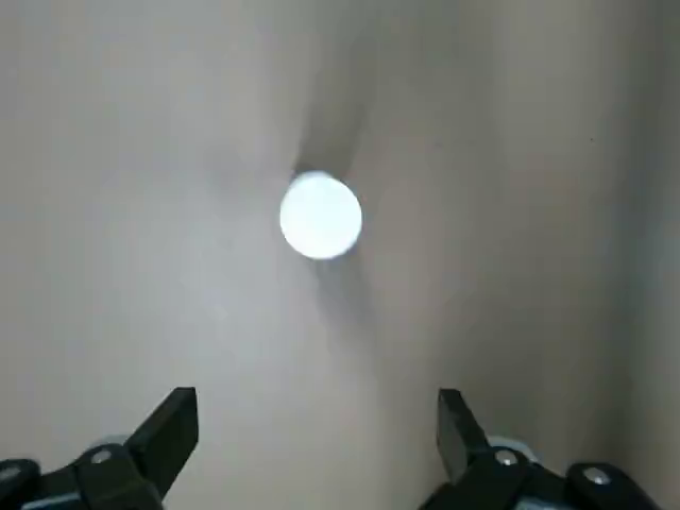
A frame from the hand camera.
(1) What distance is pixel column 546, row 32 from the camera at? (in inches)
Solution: 17.8 inches.
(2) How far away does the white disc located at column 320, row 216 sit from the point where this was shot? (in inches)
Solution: 11.9 inches.
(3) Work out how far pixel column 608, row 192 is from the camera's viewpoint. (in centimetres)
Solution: 50.7 centimetres.
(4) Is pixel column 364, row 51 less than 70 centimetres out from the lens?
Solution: Yes.
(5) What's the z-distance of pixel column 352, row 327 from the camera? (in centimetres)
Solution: 51.6 centimetres.
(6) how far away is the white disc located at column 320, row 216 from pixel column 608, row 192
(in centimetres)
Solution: 40.5 centimetres.
